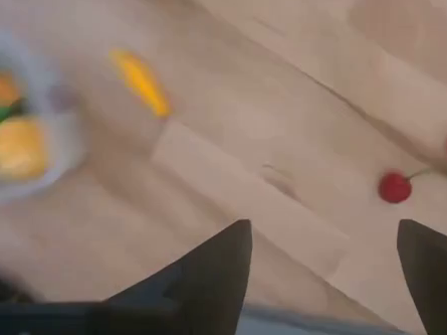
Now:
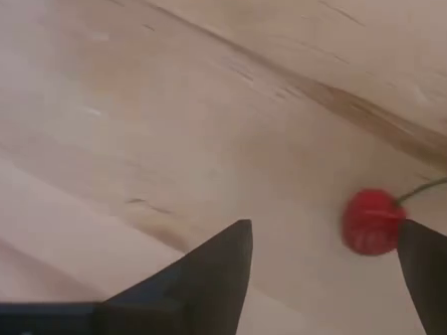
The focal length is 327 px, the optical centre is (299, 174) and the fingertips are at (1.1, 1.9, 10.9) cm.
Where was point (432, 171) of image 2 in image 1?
[422, 164]
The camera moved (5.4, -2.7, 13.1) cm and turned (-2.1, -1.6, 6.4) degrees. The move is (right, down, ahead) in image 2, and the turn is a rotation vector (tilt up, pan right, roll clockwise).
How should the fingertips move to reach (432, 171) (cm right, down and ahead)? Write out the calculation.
Match in image 1: (422, 164)
Lens distortion: small
Without the rotation = (422, 164) rotated by (2.1, 1.6, -6.4) degrees = (430, 137)
Parallax in y = 137 - 171 = -34 px
Pixels from centre = 137 - 174 = -37 px
Depth = (focal length * move down - pixels from centre * move ahead) / parallax = (327 * (-2.7) - (-37) * 13.1) / (-34) = (-882.9 - (-484.7)) / (-34) = -398.2 / (-34) = 11.7 cm
Right of the camera = (x - centre x) * depth / focal length = (432 - 299) * 11.7 / 327 = 4.8 cm
Down from the camera = (y - centre y) * depth / focal length = (171 - 174) * 11.7 / 327 = -0.1 cm
Offset = (right, down, depth) - fingertips = (4.8, -0.1, 11.7) - (1.1, 1.9, 10.9) = (3.7, -2.0, 0.8) cm
Is that point where the fingertips would close? maybe
